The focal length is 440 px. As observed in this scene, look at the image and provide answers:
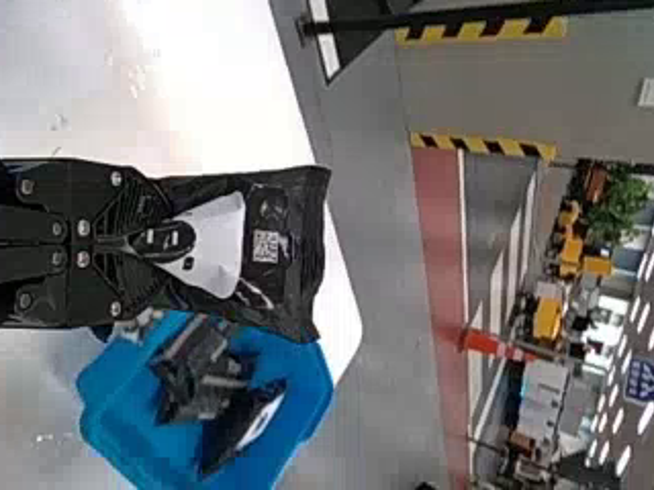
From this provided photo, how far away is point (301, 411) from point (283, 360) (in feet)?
0.28

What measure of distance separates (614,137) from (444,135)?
0.81 metres

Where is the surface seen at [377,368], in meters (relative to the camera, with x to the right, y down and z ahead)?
(0.337, 0.845, 3.038)

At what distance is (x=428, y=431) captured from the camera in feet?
14.62

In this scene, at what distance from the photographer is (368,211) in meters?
2.47

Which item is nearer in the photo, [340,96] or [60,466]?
[60,466]

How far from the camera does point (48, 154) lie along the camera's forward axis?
0.32m

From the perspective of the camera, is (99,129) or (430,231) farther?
(430,231)

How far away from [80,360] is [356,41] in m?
1.98

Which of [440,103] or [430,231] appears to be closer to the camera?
[440,103]

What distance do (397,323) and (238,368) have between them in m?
2.80

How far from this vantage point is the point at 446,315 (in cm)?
423.9

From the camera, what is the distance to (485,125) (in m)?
2.38

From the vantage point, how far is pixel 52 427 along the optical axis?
0.36 m

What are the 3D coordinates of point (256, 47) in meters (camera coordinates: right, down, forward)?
(-0.076, -0.212, 0.469)

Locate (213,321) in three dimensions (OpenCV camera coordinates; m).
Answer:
(-0.113, 0.076, 0.436)

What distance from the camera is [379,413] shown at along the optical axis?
127.18 inches

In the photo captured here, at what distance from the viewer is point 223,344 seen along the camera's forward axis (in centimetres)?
43.8

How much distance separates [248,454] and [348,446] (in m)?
2.56

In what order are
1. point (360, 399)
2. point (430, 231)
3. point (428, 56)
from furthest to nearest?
point (430, 231) > point (360, 399) > point (428, 56)

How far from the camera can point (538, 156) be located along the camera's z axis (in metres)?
2.36

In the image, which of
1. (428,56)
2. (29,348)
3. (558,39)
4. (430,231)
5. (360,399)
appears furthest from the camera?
(430,231)

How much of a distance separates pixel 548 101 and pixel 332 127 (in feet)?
3.48
